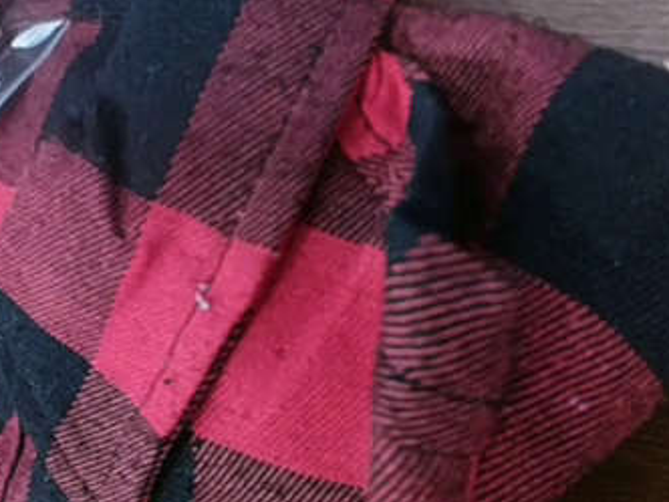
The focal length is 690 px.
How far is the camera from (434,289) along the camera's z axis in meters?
0.080

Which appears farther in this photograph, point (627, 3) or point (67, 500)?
point (67, 500)

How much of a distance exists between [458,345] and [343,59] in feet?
0.152

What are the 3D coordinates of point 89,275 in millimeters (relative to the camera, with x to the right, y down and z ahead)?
(-41, 5, 111)

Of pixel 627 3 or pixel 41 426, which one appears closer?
pixel 627 3

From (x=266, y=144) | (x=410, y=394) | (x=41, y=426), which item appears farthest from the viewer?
(x=41, y=426)

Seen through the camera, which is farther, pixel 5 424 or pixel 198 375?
pixel 5 424

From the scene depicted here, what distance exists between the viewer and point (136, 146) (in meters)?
0.107

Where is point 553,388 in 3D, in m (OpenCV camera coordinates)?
(0.027, 0.017, 0.081)

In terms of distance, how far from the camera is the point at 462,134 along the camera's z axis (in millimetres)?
91

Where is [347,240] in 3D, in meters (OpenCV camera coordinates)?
(0.002, -0.001, 0.100)

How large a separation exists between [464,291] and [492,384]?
12 millimetres

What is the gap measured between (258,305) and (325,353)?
1.2cm

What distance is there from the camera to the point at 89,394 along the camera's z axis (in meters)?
0.113

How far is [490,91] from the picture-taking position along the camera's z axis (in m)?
0.090

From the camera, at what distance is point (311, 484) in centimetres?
9.9

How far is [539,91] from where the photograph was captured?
8.6cm

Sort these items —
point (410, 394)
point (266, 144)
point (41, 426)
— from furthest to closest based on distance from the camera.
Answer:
point (41, 426) > point (266, 144) > point (410, 394)

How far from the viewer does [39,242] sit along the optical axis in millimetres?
117

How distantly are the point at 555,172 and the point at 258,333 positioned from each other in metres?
0.049

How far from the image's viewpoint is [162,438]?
106mm

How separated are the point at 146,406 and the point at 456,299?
0.057m

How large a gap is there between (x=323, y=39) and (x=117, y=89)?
0.121 feet
